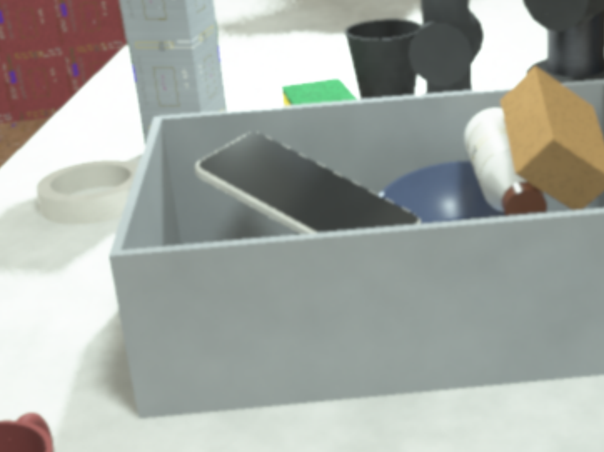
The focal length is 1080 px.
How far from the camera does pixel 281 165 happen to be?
0.823m

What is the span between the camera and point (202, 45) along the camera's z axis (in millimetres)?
1097

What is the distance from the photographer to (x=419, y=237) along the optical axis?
664 millimetres

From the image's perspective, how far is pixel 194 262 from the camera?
0.669m

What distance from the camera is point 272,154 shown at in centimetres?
83.4

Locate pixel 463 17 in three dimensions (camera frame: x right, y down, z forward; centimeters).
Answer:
(16.2, -21.0, 108.4)

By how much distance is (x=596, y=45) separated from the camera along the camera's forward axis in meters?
1.165

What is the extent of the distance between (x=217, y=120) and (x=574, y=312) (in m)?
0.353

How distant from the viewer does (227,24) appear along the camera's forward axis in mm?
1660

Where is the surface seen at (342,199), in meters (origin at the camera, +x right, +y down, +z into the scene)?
(0.030, -0.020, 0.800)

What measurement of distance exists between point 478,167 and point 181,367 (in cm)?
26.7

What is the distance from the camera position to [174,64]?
1.084m

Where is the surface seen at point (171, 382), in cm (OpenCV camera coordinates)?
(-8.5, 10.2, 70.4)

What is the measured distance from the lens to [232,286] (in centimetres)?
67.6
